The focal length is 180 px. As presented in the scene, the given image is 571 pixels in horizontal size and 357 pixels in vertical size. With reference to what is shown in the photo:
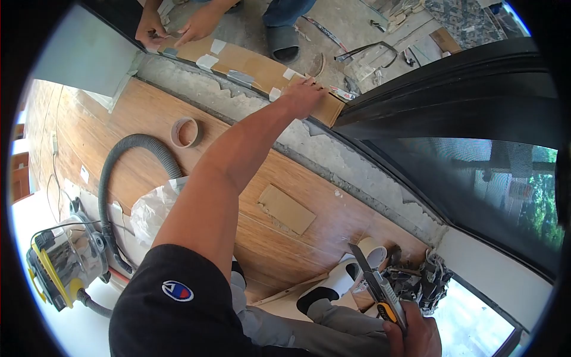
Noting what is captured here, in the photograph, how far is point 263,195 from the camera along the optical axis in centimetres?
49.5

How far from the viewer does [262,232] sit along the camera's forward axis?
0.520 meters

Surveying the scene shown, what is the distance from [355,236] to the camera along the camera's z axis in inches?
22.55

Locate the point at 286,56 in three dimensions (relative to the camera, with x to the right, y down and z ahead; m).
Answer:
(-0.017, -0.459, 0.543)

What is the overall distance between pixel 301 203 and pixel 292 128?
0.221 m

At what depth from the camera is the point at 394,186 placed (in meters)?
0.605

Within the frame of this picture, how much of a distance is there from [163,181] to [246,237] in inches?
11.90

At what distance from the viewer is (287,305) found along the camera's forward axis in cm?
54.8

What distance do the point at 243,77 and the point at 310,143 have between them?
0.278 m

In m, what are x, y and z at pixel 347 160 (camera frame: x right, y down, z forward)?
(0.179, -0.077, 0.562)

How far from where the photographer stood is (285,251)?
54.5 centimetres

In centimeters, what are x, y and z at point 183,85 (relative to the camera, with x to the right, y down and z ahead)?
(-34.8, -31.7, 45.0)

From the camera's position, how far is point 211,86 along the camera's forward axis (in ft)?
1.525

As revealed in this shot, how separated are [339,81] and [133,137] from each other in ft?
2.437

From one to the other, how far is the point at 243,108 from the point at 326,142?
270 millimetres

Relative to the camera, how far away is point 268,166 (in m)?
0.489

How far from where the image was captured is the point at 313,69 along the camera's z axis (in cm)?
59.7
